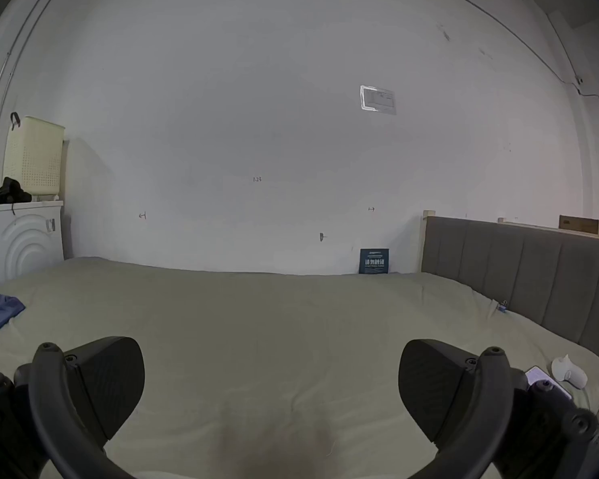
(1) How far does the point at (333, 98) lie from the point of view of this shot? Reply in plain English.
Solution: I'd estimate 107.5 centimetres.
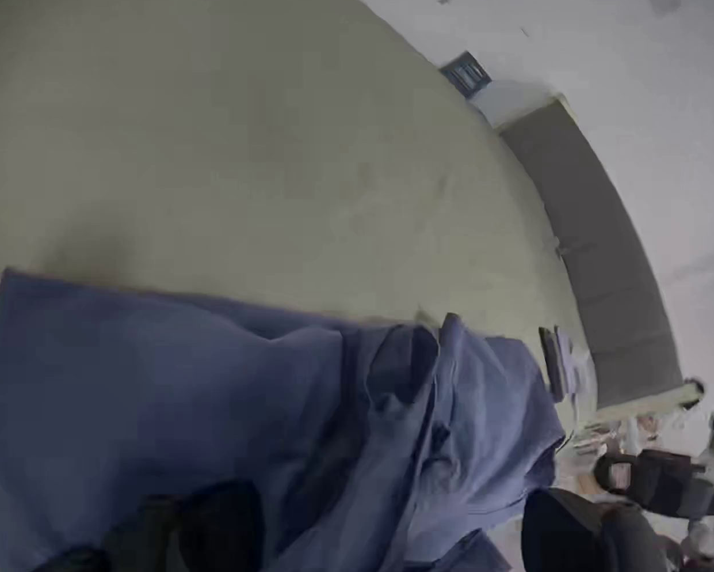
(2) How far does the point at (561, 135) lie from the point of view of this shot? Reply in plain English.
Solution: I'd estimate 99.9 centimetres.
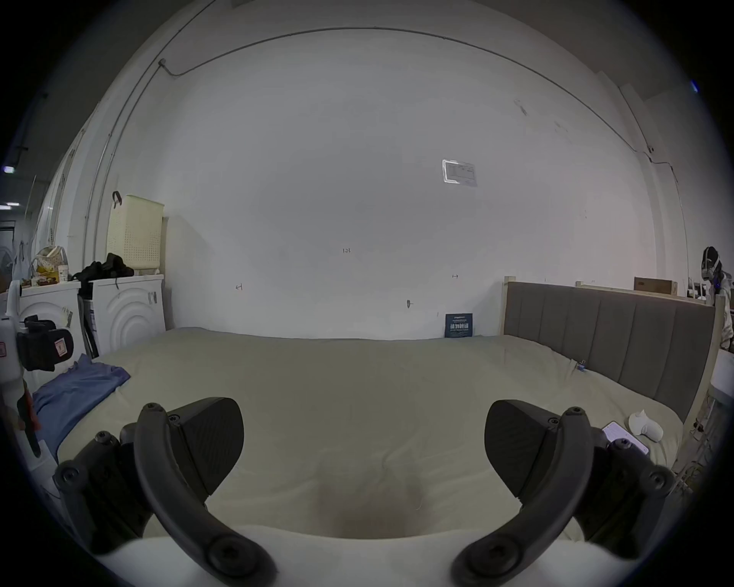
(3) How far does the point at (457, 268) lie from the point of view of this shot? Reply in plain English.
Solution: I'd estimate 115.1 centimetres.
